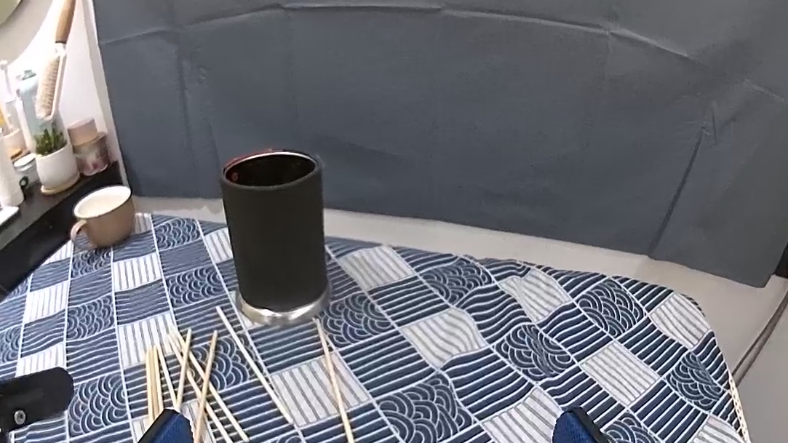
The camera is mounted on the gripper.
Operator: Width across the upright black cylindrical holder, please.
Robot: Something like 9.9 cm.
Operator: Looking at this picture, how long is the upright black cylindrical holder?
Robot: About 19.7 cm, I think.
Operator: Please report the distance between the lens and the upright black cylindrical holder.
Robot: 43.8 cm.
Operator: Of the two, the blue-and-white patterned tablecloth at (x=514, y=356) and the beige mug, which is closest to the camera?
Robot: the blue-and-white patterned tablecloth
